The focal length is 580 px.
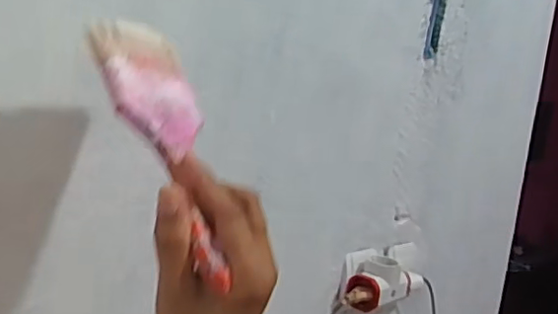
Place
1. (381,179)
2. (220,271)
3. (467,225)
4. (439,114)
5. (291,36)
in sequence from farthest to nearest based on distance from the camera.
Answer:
1. (467,225)
2. (439,114)
3. (381,179)
4. (291,36)
5. (220,271)

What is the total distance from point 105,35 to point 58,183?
135mm

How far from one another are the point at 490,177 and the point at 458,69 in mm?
253

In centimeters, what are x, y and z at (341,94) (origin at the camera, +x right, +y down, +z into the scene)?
(7.5, -7.5, 69.7)

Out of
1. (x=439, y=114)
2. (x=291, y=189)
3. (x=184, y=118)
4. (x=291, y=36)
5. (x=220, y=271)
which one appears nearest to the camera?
(x=220, y=271)

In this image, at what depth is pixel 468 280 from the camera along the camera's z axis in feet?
3.61

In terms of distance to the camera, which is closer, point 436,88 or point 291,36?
point 291,36

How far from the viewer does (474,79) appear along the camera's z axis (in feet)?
3.10

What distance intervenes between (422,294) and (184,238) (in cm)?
60.3

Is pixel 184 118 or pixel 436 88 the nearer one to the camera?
pixel 184 118

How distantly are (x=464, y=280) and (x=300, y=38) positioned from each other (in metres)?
0.68

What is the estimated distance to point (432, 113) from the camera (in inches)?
33.76

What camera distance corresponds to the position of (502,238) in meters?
1.12

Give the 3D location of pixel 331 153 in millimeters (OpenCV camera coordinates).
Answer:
(65, -4, 714)

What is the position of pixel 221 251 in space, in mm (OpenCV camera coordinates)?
(-35, 56, 346)

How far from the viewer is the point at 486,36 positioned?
96.1cm

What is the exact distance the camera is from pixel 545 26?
3.530 ft

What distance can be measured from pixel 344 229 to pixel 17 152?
1.447 ft

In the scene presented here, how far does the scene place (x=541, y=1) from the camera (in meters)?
1.05

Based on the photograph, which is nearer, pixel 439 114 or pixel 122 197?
pixel 122 197

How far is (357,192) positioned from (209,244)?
451 millimetres

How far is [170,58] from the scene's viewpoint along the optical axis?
16.81 inches

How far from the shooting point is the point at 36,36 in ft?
1.39
